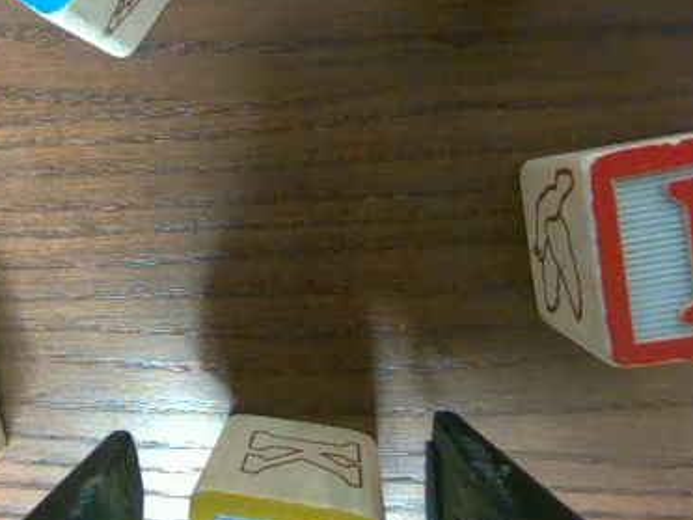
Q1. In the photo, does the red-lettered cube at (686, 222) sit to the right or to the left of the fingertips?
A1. Right

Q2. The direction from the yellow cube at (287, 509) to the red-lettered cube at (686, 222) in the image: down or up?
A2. Up

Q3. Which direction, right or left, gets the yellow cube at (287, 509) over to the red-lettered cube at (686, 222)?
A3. Right

